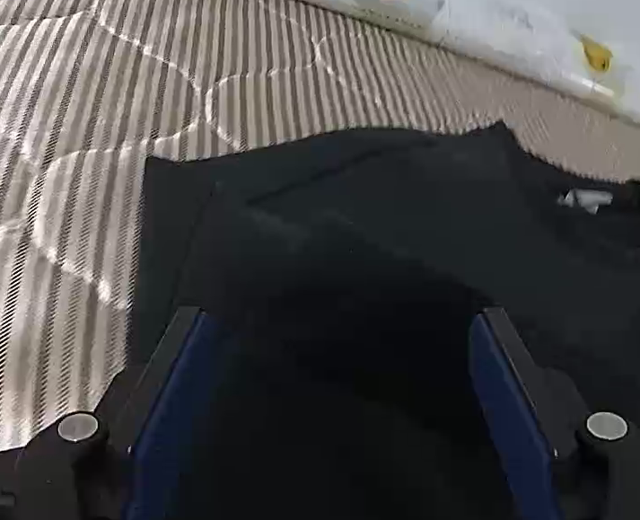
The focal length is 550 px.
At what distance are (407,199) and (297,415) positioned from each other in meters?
0.127

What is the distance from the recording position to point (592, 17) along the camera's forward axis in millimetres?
472

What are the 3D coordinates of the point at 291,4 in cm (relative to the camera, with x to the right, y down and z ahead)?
(-2.2, -18.0, 36.3)

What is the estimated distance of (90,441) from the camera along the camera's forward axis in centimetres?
7.7

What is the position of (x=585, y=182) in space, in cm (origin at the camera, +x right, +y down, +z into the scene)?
(18.6, -5.0, 35.6)

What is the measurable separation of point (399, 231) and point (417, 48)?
207mm

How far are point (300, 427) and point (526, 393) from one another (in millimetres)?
119

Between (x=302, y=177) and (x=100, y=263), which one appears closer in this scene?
(x=100, y=263)

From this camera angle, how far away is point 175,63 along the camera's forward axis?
0.284m

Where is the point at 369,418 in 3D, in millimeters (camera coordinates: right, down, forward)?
(18, 60, 204)

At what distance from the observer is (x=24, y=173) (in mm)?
211

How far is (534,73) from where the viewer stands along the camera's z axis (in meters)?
0.441

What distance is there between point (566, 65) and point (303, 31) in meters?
0.257

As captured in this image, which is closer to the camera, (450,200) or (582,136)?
(450,200)

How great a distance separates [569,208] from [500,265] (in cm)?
8.6

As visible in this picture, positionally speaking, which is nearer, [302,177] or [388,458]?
[388,458]

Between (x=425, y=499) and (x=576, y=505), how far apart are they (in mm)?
136

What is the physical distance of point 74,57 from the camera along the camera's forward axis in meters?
0.253

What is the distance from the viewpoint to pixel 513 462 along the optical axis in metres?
0.088

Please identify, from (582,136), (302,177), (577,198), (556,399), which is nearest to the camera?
(556,399)

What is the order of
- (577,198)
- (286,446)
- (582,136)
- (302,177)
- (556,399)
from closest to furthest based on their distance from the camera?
(556,399), (286,446), (302,177), (577,198), (582,136)

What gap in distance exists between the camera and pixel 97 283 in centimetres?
20.1

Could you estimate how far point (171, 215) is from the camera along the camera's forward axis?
0.688ft
